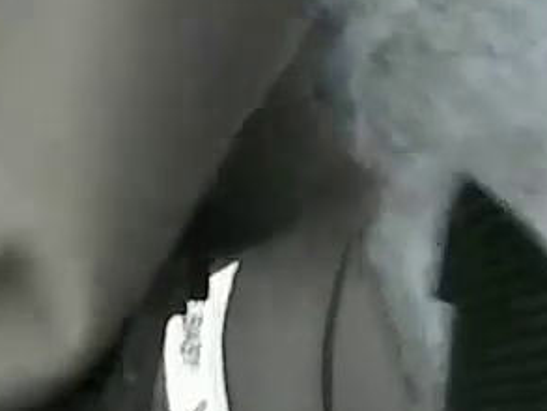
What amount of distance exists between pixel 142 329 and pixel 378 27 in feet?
0.186

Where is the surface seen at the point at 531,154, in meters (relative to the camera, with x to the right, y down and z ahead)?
(0.042, -0.008, 0.140)

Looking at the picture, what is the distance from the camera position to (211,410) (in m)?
0.165

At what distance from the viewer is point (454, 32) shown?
12.8cm

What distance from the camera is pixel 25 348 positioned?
97mm

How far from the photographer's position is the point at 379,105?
13.5 centimetres

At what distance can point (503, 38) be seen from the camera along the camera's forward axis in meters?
0.128

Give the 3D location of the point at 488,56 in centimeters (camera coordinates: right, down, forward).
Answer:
(3.3, -2.3, 13.0)

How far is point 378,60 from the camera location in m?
0.131

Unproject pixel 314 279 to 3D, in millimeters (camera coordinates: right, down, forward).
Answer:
(7, 13, 151)

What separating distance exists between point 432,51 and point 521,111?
18 millimetres

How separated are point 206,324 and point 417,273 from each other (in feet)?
0.127

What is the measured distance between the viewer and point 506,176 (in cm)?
14.2

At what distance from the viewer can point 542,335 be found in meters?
0.100

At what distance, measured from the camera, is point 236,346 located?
0.159 metres
